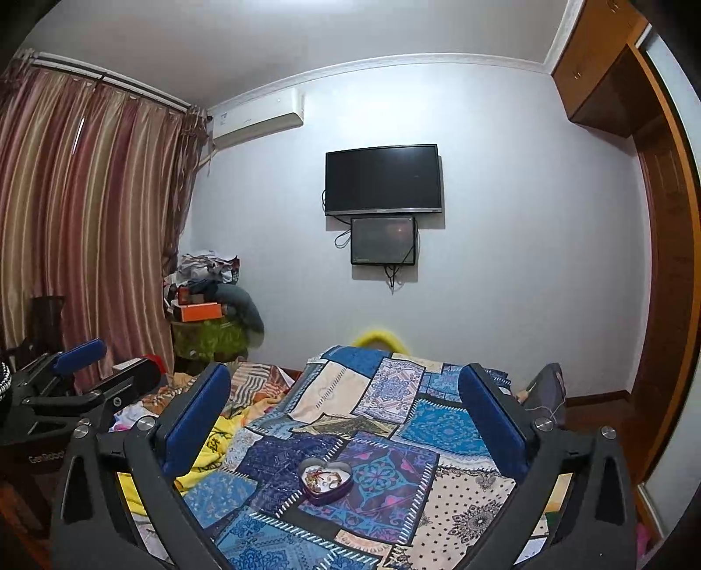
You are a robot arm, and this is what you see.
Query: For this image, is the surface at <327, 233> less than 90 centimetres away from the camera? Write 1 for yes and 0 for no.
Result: 0
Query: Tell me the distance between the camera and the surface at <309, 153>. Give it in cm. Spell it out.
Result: One hundred seventy-five centimetres
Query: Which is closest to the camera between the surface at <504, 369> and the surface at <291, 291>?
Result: The surface at <504, 369>
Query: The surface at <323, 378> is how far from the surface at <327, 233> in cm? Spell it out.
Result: One hundred ten centimetres
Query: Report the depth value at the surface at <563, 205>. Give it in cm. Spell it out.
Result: One hundred twenty-two centimetres
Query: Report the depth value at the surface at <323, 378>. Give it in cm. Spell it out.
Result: Eighty-eight centimetres
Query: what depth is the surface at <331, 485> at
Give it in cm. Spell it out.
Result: Thirty-eight centimetres
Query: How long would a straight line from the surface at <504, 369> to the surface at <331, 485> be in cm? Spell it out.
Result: One hundred fifty-one centimetres
